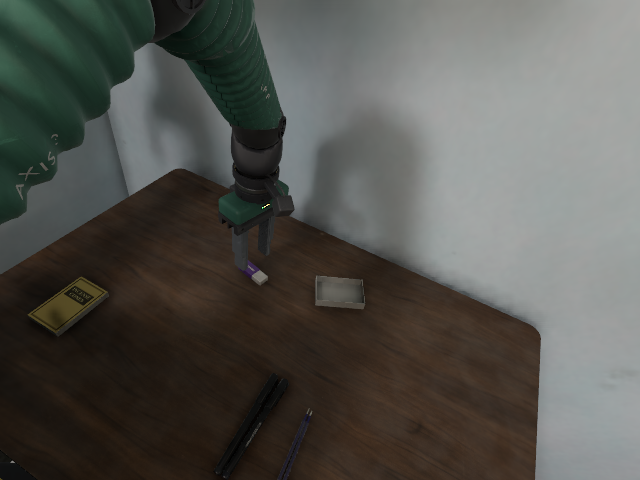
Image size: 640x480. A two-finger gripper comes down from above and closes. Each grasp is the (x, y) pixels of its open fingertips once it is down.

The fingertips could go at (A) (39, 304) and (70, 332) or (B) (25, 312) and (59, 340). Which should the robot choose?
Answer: A

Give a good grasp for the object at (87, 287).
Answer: [[48, 295], [98, 309]]

